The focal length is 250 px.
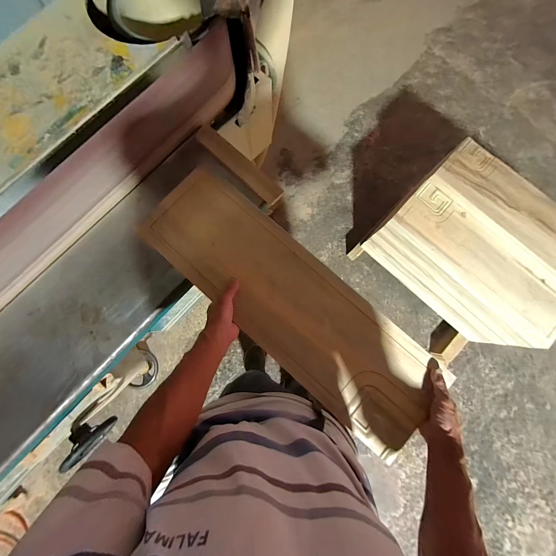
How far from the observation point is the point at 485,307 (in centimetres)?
95.4

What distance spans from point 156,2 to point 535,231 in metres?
1.30

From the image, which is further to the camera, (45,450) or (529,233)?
(529,233)

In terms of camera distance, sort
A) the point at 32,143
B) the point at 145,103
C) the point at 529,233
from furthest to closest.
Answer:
the point at 529,233 → the point at 145,103 → the point at 32,143

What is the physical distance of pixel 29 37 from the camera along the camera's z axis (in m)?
0.43

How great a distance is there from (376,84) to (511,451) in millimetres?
2174

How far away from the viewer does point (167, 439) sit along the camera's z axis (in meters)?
0.33

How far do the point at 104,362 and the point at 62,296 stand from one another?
0.17 m

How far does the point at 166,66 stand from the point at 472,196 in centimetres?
106.5

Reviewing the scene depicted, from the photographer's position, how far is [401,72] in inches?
63.87

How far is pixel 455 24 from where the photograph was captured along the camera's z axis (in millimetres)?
1502

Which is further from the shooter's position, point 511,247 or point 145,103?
point 511,247

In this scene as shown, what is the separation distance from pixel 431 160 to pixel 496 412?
1356 mm

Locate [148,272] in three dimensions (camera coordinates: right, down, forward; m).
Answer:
(-0.290, -0.012, 0.566)

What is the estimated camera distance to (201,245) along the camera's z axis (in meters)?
0.53

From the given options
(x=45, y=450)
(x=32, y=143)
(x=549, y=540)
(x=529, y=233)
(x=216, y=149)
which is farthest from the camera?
(x=549, y=540)

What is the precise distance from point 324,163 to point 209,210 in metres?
1.17

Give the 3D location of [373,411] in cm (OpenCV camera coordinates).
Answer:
(18.7, 26.0, 49.3)

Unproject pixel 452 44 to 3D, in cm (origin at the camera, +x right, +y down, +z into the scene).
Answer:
(106.2, -142.6, 154.3)

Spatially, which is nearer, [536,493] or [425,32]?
[536,493]

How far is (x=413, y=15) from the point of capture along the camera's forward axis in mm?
1586

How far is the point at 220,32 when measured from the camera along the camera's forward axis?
20.19 inches

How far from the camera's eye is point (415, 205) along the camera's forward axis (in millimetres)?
982
